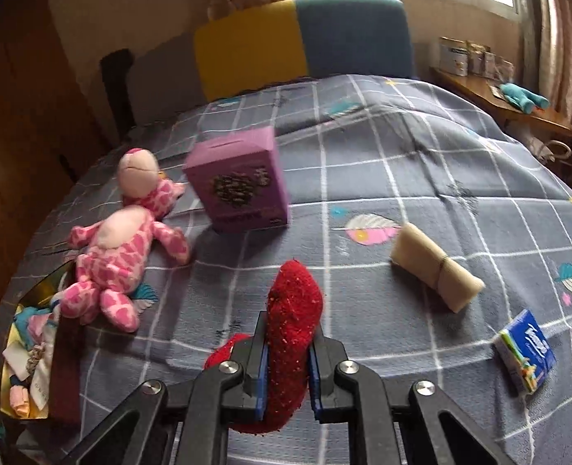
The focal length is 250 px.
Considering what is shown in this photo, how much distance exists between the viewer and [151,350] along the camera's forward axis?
0.235 meters

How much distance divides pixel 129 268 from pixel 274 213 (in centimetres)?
20.0

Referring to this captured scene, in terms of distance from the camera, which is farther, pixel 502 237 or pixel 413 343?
pixel 502 237

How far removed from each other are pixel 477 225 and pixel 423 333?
173mm

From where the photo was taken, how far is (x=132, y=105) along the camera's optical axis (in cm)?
84.0

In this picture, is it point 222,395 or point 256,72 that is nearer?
point 222,395

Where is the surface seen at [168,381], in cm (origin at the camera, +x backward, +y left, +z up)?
(-20.7, 12.3, -15.1)

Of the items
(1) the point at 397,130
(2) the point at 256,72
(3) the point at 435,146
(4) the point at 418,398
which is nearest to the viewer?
(4) the point at 418,398

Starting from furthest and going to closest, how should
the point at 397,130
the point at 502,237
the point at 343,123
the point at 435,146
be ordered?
the point at 343,123, the point at 397,130, the point at 435,146, the point at 502,237

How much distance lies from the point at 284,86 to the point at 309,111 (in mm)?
233

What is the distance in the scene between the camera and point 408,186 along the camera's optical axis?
33.7 centimetres

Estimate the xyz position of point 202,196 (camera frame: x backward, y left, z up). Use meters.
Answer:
(-0.287, 0.099, 0.044)

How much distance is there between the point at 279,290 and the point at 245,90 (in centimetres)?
85.5

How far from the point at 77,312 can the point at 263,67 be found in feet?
2.767

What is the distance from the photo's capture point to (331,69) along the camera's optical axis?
695 millimetres

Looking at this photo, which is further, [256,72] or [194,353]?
[256,72]

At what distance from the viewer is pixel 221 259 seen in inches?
12.18

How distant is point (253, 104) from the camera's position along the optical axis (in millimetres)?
633

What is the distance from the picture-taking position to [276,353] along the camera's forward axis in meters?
0.090

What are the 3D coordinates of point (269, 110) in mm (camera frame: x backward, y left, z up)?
(-594, 41, 314)

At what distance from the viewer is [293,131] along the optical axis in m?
0.509

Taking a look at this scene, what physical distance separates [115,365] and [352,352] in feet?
0.910

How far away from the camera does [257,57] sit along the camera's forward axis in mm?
701
